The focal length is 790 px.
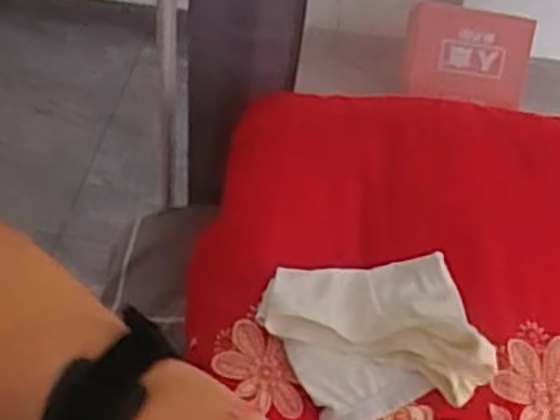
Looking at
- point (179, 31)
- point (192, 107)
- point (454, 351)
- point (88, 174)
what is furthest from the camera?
point (88, 174)

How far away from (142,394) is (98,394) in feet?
0.061

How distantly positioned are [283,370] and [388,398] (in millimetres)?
76

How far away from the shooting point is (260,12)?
31.47 inches

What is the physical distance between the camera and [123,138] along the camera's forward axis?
75.26 inches

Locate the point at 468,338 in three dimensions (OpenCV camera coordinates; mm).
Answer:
(124, 84, 514)

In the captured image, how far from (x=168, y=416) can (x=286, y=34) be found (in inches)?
22.55

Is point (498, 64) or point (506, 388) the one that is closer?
point (506, 388)

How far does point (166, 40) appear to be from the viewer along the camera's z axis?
82.7cm

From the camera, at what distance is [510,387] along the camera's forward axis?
526mm

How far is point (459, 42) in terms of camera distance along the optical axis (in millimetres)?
1977

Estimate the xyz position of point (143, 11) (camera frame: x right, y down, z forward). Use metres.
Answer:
(-0.346, -0.504, 2.043)

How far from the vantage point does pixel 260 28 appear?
2.654 feet

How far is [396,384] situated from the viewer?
52.0 cm

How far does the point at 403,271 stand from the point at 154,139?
136.2 cm

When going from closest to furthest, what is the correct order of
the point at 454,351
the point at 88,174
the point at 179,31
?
the point at 454,351, the point at 179,31, the point at 88,174

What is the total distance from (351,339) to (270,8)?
39.1cm

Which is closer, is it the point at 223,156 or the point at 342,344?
the point at 342,344

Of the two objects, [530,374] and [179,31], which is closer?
[530,374]

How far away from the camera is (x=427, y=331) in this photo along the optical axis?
531mm

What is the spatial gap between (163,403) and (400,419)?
9.64 inches

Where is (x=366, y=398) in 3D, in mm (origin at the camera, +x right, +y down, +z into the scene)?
(56, 123, 514)

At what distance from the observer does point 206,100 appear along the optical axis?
2.968 ft
